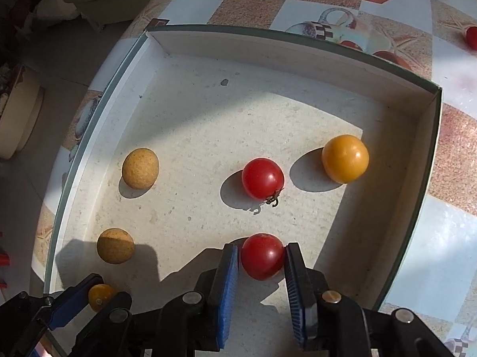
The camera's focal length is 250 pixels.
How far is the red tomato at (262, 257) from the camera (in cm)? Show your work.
Actual size ≈ 2.3 cm
Edges: (262, 233), (262, 280)
Apparent size = 280 − 233 = 47 px
Depth = focal length × actual size / apparent size = 250 × 2.3 / 47 = 12.2 cm
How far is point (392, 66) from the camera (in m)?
0.10
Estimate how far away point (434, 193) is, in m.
0.12
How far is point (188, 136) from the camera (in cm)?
15.8
